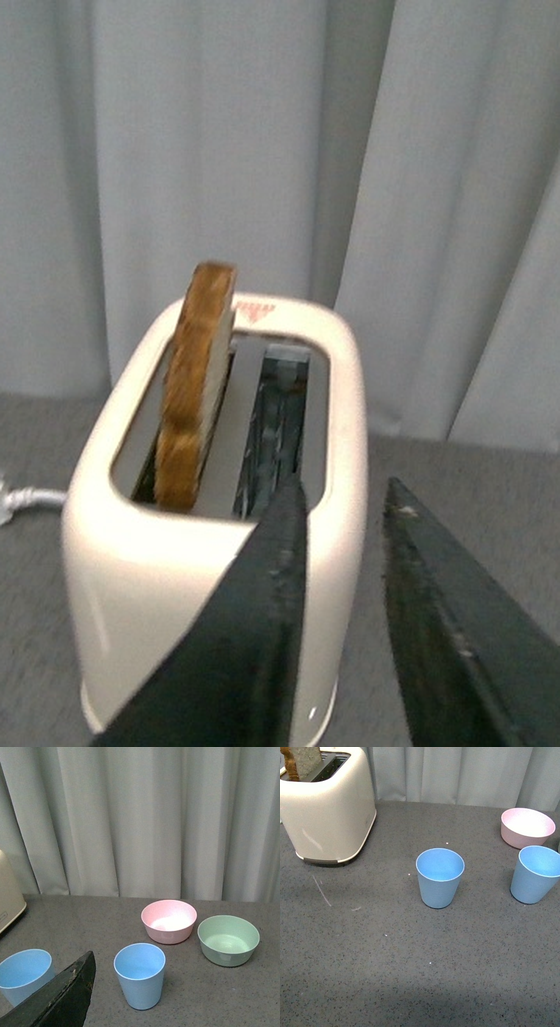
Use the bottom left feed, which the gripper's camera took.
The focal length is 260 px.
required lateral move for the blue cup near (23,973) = left
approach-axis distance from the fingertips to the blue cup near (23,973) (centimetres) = 20.7
